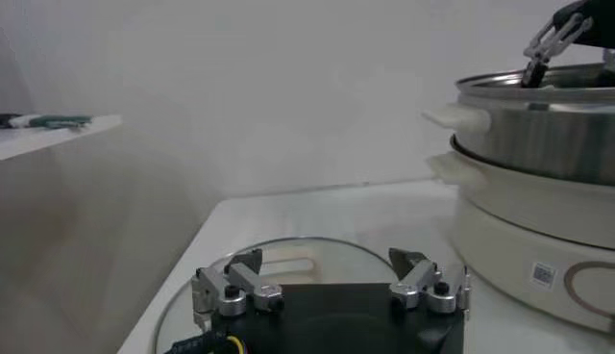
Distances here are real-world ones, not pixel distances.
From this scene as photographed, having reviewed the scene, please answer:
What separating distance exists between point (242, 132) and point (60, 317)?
0.714 metres

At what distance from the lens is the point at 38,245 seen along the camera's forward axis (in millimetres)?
748

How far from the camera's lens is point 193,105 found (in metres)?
0.635

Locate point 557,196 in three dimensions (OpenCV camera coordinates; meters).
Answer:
(0.205, 0.012, 0.257)

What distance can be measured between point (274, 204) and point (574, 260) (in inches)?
19.07

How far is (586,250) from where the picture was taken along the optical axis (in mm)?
255

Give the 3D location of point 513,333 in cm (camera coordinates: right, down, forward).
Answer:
(18.8, 13.8, 28.7)

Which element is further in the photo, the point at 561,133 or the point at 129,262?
the point at 129,262

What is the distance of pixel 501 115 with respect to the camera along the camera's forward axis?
281mm

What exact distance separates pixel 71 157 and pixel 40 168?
0.254ft

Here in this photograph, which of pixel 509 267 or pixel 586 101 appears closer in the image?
pixel 586 101

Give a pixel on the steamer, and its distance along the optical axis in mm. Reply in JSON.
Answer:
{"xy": [548, 125], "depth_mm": 249}

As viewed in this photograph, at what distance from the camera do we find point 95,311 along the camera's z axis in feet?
2.693

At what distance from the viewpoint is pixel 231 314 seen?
5.97 inches

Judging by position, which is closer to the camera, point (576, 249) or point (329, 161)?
point (576, 249)

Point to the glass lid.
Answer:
(289, 255)

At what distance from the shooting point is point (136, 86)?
621mm

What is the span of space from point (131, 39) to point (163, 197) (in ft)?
1.060

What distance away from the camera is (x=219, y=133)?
65.5 cm
